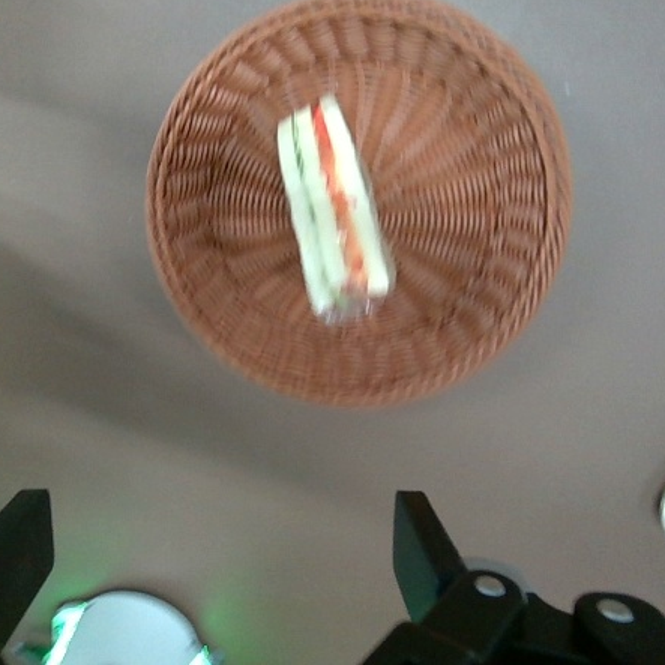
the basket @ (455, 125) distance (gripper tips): 35 centimetres
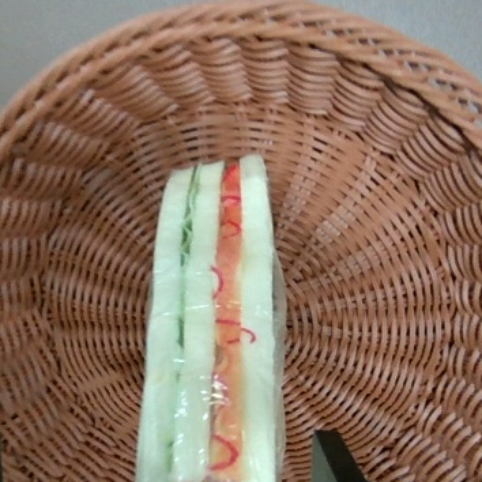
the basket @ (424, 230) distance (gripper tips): 17 centimetres
